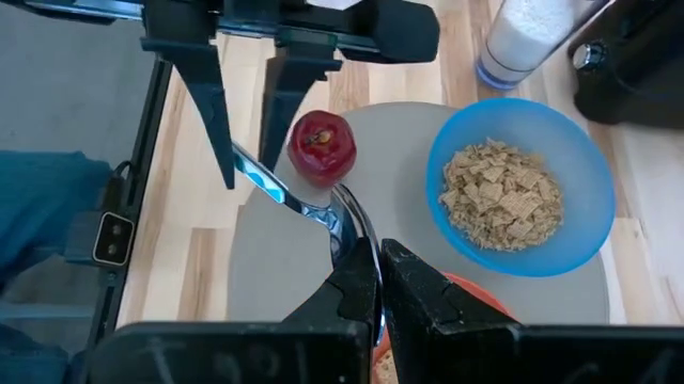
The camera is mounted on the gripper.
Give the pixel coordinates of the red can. No red can in this image.
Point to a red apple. 324,144
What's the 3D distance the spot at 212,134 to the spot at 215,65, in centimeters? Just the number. 3.5
